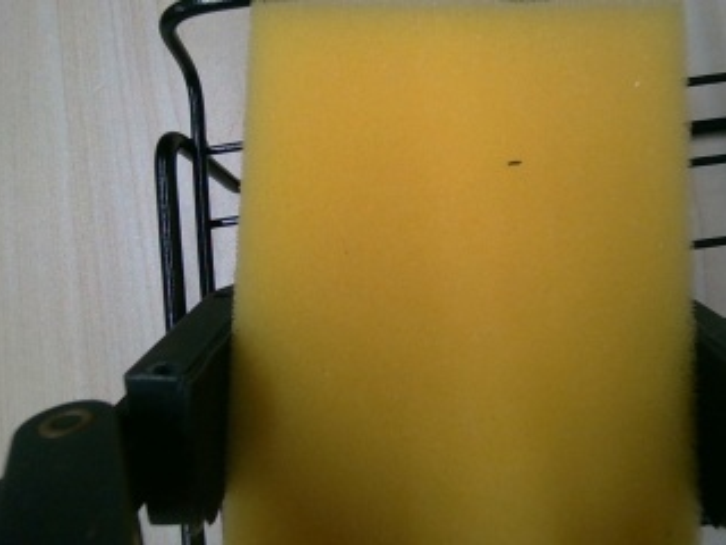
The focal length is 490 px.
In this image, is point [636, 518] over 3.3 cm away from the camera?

Yes

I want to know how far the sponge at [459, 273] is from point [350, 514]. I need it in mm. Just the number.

39

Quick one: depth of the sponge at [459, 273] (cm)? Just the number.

7

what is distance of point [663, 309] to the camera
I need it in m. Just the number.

0.07

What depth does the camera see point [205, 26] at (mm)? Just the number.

157

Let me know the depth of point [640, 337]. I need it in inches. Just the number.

3

